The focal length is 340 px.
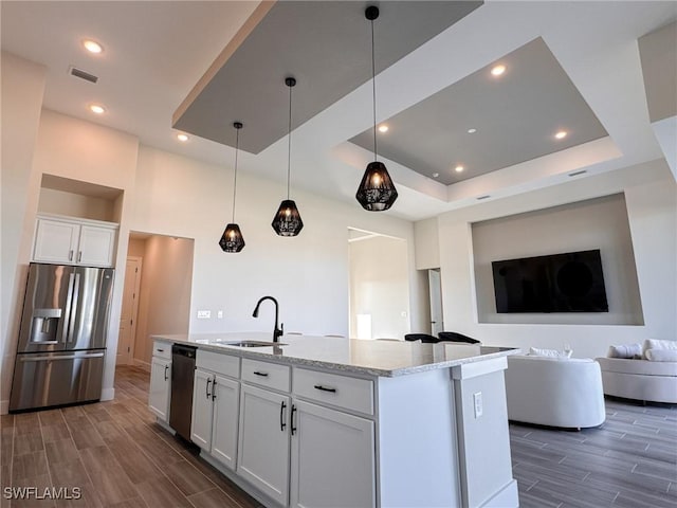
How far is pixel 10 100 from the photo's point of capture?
131 inches

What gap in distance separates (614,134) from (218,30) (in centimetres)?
512

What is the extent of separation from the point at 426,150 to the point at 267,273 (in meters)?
3.44

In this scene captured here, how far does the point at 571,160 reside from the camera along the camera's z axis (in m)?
5.68

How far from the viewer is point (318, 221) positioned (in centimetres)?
693

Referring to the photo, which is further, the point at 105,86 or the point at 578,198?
the point at 578,198

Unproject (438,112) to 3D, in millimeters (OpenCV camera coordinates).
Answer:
(1335, -1886, 4566)

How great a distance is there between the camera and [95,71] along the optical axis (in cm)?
352

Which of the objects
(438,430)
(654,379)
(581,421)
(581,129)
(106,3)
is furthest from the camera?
(581,129)

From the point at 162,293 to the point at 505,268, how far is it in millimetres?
6856

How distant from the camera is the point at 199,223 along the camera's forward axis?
5383 mm

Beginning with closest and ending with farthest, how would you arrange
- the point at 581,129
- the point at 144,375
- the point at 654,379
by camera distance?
the point at 654,379, the point at 581,129, the point at 144,375

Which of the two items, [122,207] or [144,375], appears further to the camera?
[144,375]

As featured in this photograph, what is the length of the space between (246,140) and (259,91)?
1.02m

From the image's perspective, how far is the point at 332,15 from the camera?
7.65 ft

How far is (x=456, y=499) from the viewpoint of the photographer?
171 centimetres

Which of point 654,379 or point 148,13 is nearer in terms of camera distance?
point 148,13

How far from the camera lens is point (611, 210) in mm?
6051

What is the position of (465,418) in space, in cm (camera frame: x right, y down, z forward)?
(67, 87, 180)

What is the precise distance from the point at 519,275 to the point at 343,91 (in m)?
5.60

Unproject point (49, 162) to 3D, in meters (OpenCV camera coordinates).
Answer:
(-3.53, -1.12, 4.18)

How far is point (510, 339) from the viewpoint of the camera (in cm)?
676

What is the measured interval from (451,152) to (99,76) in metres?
4.93
